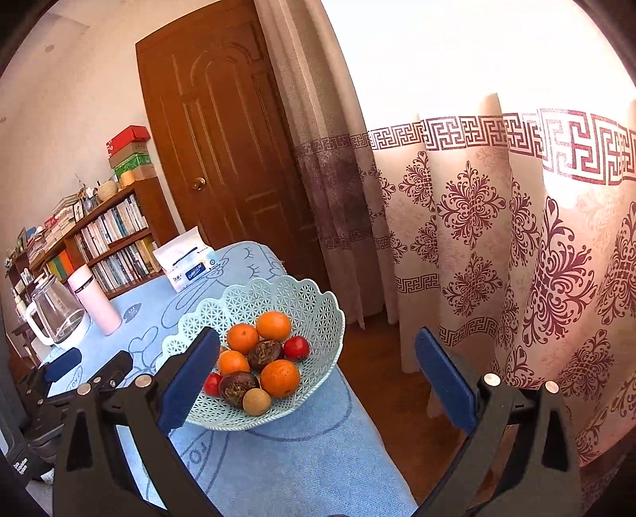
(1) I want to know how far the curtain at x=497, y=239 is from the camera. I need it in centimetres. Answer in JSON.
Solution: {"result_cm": 34.2}
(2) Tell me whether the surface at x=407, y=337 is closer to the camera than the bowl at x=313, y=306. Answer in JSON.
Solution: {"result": false}
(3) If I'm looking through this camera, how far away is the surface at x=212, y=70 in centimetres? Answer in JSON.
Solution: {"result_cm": 95.8}
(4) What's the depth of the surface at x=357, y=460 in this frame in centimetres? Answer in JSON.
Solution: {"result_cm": 14.1}
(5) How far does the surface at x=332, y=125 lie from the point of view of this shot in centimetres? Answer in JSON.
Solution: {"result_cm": 79.0}
